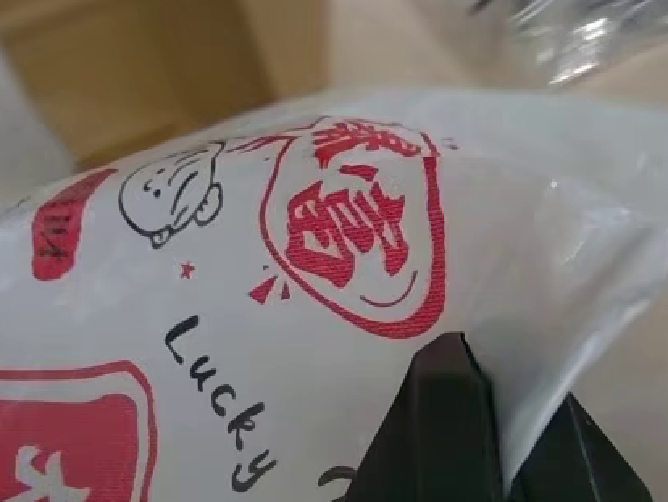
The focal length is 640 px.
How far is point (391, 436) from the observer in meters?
0.068

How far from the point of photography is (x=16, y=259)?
0.532 feet

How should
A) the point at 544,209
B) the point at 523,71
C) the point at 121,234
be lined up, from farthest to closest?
the point at 523,71
the point at 121,234
the point at 544,209

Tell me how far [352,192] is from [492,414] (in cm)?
7.1

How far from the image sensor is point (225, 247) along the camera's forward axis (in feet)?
0.451

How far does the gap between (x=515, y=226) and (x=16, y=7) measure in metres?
0.168

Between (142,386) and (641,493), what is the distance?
0.320ft

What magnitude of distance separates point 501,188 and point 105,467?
0.090m

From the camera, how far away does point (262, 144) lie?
151mm

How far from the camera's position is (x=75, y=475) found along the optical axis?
122 mm

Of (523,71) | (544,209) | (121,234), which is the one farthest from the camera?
(523,71)

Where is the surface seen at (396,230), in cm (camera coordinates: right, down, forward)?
(1.2, -0.4, 12.4)

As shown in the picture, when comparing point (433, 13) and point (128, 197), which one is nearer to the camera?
point (128, 197)

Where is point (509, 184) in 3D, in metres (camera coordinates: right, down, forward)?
(0.032, -0.012, 0.117)

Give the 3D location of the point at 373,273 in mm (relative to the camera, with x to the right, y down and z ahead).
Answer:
(8, 4, 121)

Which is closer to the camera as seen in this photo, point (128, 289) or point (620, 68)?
point (128, 289)

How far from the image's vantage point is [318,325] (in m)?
0.120

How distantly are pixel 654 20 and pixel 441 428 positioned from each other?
1.094 ft

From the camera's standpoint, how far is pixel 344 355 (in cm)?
11.6

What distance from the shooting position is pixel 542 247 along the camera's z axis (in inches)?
3.87

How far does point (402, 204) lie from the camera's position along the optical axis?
0.415ft

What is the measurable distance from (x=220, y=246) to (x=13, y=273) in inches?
2.24

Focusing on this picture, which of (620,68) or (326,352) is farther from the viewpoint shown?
(620,68)
